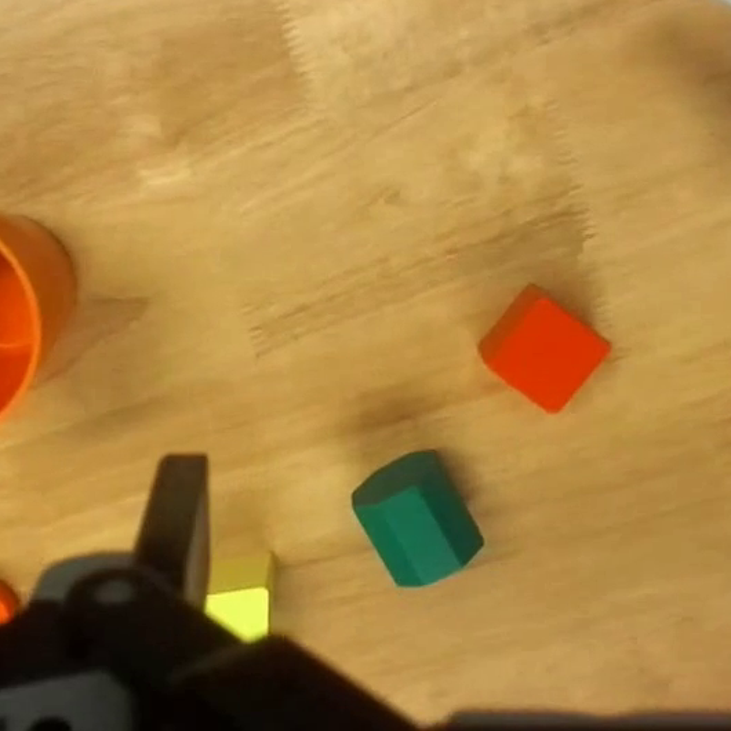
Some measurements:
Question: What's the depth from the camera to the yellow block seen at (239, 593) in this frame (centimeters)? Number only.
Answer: 38.2

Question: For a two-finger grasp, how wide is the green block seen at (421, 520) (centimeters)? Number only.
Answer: 3.9

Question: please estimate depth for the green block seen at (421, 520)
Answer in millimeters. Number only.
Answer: 368

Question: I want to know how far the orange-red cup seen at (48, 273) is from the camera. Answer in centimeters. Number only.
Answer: 34.1

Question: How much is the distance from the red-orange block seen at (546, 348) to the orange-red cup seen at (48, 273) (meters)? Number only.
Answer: 0.175

